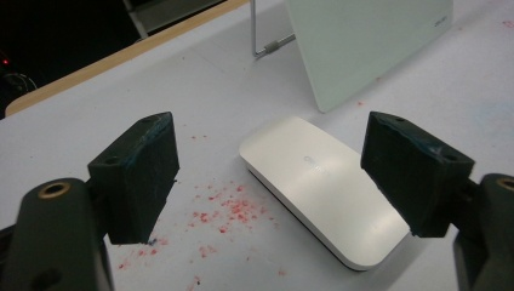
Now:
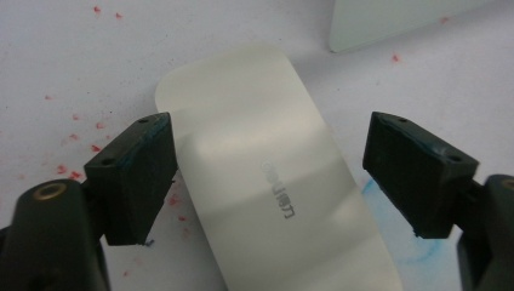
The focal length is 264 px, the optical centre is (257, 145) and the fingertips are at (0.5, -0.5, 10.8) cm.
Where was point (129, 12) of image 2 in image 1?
[209, 133]
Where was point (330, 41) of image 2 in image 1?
[318, 106]
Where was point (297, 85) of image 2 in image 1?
[314, 129]
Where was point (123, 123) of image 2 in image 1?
[221, 182]
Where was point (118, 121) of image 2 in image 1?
[219, 182]
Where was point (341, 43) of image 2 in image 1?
[325, 104]
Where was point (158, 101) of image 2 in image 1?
[243, 154]
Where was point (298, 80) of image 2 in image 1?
[313, 126]
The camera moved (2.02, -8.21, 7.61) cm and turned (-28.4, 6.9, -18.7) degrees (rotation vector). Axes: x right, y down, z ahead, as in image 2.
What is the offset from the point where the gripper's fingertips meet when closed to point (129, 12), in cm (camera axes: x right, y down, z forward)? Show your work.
In image 1: (209, 133)
Lens distortion: small
Corrected for the turn = (209, 133) rotated by (28.4, -6.9, 18.7) degrees = (196, -40)
Parallax in x = 196 - 129 = 67 px
Pixels from centre = 196 - 257 = -61 px
Depth = (focal length × move right - pixels from centre × move ahead) / parallax = (264 × 2.02 - (-61) × 7.61) / 67 = (533.28 - (-464.21)) / 67 = 997.49 / 67 = 14.9 cm
Right of the camera = (x - centre x) × depth / focal length = (129 - 257) × 14.9 / 264 = -7.2 cm
Down from the camera = (y - centre y) × depth / focal length = (12 - 145) × 14.9 / 264 = -7.5 cm
From the fingertips = (right, down, depth) - fingertips = (-7.2, -7.5, 14.9) - (0.5, -0.5, 10.8) = (-7.7, -7.0, 4.1) cm
Would closing now pinch that exact spot? no
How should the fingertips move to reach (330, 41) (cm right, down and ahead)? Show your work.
In image 1: (318, 106)
Lens distortion: small
Corrected for the turn = (318, 106) rotated by (28.4, -6.9, 18.7) degrees = (329, -23)
Parallax in y = -23 - 41 = -64 px
Pixels from centre = -23 - 145 = -168 px
Depth = (focal length × move down - pixels from centre × move ahead) / parallax = (264 × (-8.21) - (-168) × 7.61) / (-64) = (-2167.44 - (-1278.48)) / (-64) = -888.96 / (-64) = 13.9 cm
Right of the camera = (x - centre x) × depth / focal length = (330 - 257) × 13.9 / 264 = 3.8 cm
Down from the camera = (y - centre y) × depth / focal length = (41 - 145) × 13.9 / 264 = -5.5 cm
From the fingertips = (right, down, depth) - fingertips = (3.8, -5.5, 13.9) - (0.5, -0.5, 10.8) = (3.3, -5.0, 3.1) cm
Would closing now pinch that exact spot? no
